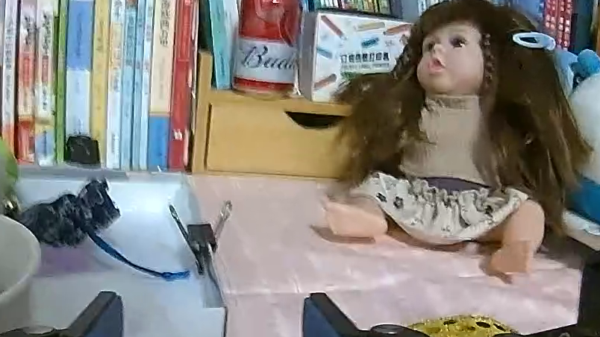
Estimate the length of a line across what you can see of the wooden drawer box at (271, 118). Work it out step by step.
True size ≈ 15.0 cm
Opposite edges: (196, 112), (337, 125)
Size in the image = √((337 - 196)² + (125 - 112)²) = 142 px
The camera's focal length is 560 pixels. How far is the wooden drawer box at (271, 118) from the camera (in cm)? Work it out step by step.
Distance = focal length × true size / size in the image = 560 × 15.0 / 142 = 59.2 cm
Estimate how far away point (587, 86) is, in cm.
40.4
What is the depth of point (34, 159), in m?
0.59
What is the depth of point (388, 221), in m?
0.43
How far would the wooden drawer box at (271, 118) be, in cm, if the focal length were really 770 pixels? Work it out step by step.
Distance = focal length × true size / size in the image = 770 × 15.0 / 142 = 81.3 cm
